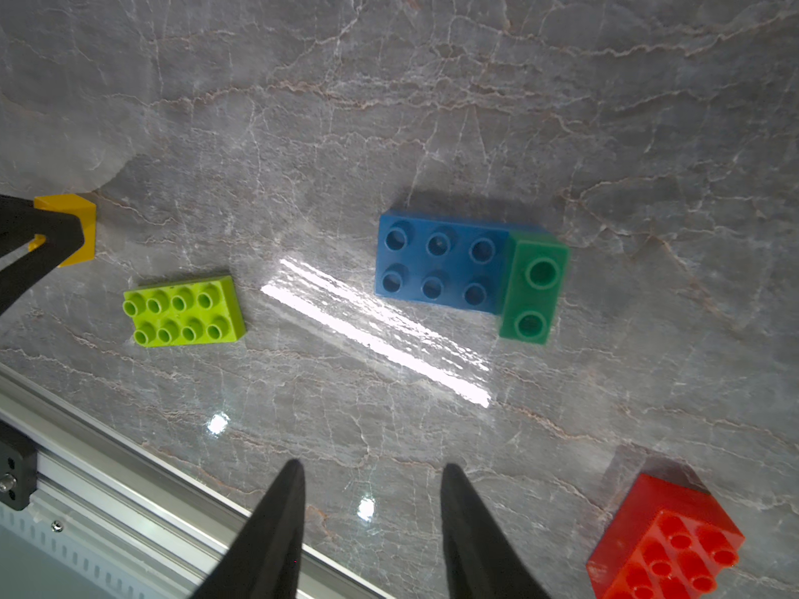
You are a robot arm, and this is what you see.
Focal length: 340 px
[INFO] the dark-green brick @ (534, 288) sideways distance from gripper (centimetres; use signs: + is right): +5.1
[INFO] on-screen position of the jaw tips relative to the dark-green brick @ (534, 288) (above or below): below
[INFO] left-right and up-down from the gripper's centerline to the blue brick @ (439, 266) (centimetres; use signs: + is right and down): +2.5, -3.7
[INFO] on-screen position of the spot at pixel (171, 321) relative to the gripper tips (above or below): above
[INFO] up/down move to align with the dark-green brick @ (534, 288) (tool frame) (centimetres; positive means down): -4.0
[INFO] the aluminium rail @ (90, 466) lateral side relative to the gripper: left
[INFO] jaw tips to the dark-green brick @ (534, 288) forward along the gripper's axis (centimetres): 3.4
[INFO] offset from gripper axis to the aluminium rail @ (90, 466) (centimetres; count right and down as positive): -20.9, +13.2
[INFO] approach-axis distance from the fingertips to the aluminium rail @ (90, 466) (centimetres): 10.4
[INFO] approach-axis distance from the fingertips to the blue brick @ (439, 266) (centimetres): 5.7
